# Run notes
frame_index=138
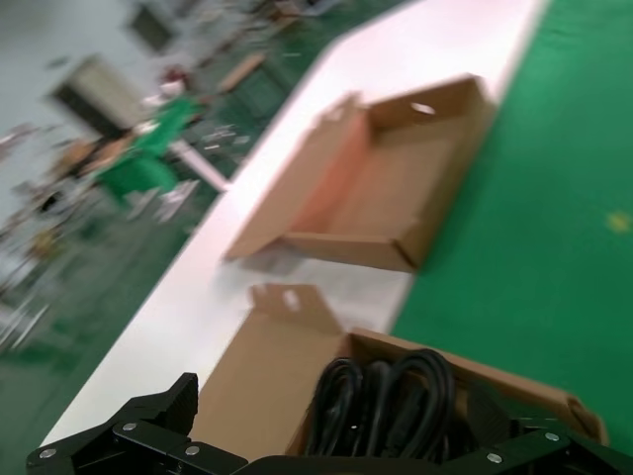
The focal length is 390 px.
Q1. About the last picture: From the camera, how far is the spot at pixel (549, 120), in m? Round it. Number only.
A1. 0.4

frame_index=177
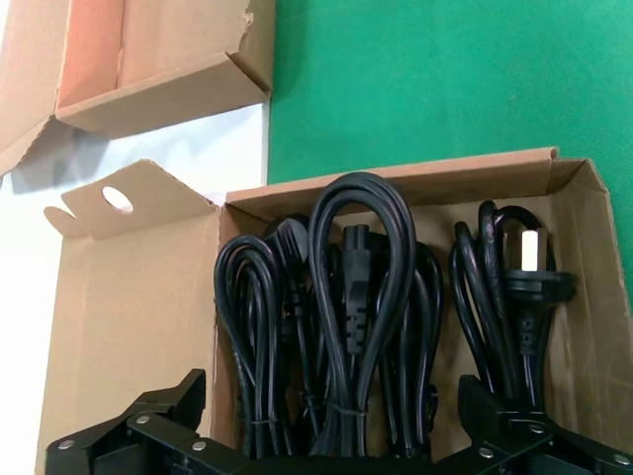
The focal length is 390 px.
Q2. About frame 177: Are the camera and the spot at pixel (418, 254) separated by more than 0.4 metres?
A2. no

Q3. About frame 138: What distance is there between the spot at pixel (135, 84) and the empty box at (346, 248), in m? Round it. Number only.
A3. 5.4

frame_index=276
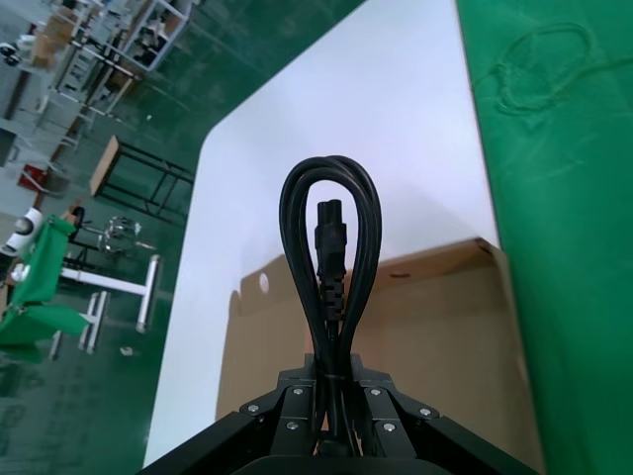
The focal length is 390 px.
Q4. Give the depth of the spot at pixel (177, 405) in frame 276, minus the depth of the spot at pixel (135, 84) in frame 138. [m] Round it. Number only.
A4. -4.3

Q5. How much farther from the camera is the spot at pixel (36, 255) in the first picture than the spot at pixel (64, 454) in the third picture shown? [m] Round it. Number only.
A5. 1.7

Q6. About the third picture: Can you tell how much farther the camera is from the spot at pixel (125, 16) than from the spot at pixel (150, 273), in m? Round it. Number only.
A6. 0.9

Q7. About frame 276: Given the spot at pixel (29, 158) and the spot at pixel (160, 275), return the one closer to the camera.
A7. spot at pixel (160, 275)

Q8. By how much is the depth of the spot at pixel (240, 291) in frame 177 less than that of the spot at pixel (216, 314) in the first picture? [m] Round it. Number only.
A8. 0.3

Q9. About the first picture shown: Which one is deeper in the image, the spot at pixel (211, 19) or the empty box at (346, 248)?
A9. spot at pixel (211, 19)

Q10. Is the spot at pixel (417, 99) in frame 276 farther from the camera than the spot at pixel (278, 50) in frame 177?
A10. yes

